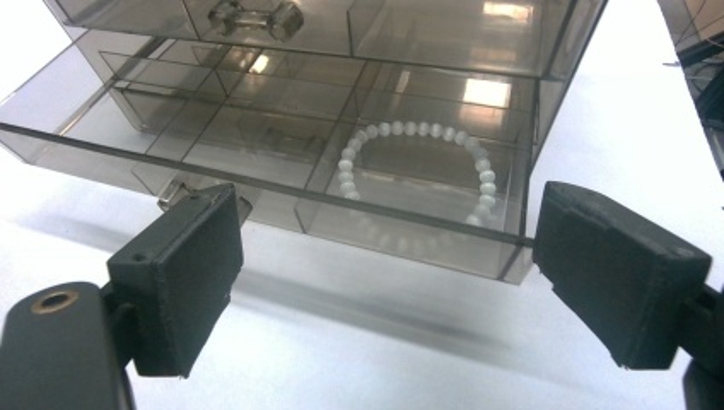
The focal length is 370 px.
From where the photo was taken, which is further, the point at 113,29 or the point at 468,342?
the point at 113,29

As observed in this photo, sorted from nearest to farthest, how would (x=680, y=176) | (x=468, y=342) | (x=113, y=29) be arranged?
(x=468, y=342) < (x=113, y=29) < (x=680, y=176)

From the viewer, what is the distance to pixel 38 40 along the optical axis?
12.83 inches

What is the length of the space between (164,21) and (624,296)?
0.19 meters

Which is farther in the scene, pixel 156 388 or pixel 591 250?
pixel 156 388

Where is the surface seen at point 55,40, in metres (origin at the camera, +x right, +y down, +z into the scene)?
(-0.269, -0.144, 0.324)

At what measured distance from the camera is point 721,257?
0.542 ft

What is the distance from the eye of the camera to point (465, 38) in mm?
129

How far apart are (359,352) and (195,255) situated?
0.10 meters

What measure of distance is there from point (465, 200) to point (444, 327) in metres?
0.06

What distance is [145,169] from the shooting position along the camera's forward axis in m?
0.14

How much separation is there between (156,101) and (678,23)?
198.5 centimetres

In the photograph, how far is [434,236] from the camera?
11.4cm

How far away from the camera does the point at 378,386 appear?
141mm

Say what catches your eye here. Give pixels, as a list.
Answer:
- bracelet [422, 171]

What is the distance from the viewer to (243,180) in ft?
0.41

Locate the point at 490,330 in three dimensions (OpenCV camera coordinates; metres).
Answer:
(0.053, 0.051, 0.151)

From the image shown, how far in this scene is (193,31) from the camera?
6.23 inches
